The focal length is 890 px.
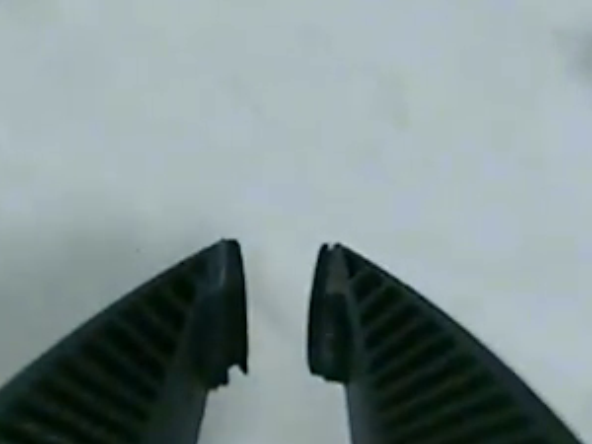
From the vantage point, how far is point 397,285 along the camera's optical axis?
0.400ft

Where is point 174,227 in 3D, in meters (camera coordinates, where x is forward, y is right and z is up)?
(0.157, -0.021, -0.001)

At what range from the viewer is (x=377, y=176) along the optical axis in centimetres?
15.5

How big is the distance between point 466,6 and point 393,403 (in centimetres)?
7.7

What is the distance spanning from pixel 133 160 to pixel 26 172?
0.061 feet

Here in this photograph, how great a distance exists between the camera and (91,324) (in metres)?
0.112

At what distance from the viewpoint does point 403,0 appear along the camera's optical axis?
0.151 metres

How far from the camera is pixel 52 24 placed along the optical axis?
0.151 meters

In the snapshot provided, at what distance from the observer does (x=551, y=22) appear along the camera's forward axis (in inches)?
5.95

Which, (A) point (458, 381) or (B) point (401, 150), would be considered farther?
(B) point (401, 150)

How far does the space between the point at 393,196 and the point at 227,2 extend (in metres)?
0.044

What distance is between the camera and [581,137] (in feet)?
0.506

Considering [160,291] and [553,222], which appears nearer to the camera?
[160,291]

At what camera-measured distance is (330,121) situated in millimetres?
154

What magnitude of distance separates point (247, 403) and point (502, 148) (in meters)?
0.063

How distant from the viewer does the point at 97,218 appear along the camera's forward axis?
0.513 feet

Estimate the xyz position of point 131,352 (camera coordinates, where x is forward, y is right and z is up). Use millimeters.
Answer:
(110, -20, -16)

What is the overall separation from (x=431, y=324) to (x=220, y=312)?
0.028 m

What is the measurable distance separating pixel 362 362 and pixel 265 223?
51 millimetres

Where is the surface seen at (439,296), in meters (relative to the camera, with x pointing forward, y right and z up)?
(0.158, 0.025, -0.013)

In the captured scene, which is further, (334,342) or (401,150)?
(401,150)
